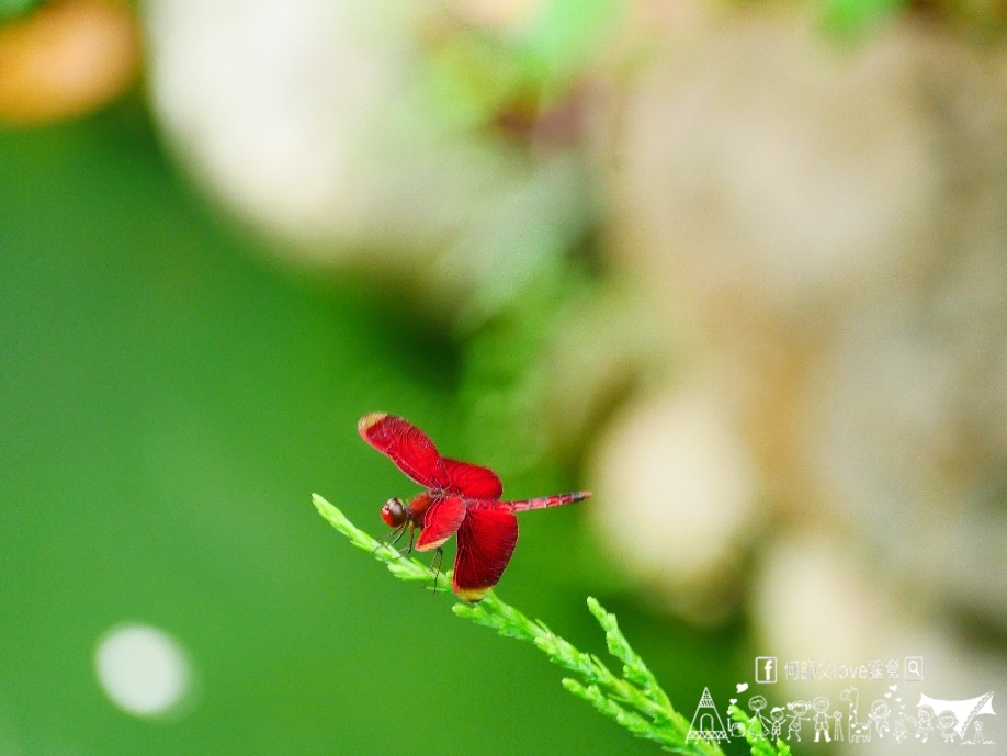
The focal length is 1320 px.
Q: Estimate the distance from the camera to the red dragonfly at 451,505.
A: Around 0.246 metres
